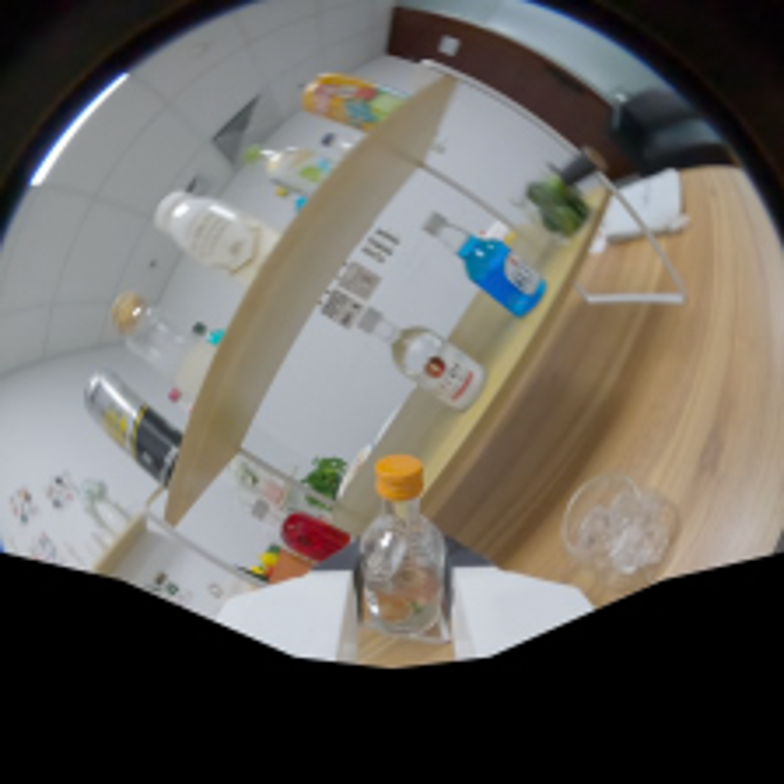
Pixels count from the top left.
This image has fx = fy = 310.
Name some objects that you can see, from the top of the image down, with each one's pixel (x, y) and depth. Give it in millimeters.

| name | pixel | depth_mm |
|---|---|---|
| white bottle | [215, 232] | 171 |
| blue liquor bottle | [495, 267] | 192 |
| glass bottle with cork | [183, 358] | 194 |
| white bottle | [432, 362] | 203 |
| green potted plant | [327, 477] | 1419 |

